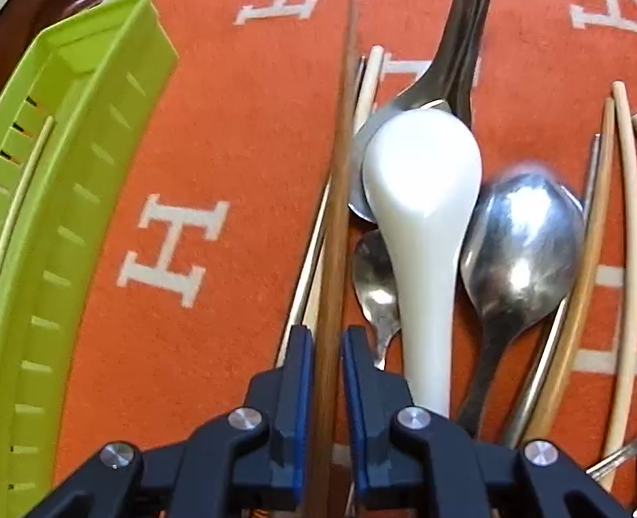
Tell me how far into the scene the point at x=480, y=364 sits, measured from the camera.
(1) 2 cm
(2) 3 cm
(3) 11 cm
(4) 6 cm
(3) 11 cm
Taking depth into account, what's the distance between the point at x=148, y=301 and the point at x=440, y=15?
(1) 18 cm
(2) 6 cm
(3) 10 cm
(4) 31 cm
(1) 18 cm
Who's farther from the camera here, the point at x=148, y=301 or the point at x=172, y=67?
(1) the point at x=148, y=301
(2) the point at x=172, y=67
(2) the point at x=172, y=67
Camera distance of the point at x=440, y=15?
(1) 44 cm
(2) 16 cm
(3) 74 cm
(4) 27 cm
(2) 16 cm
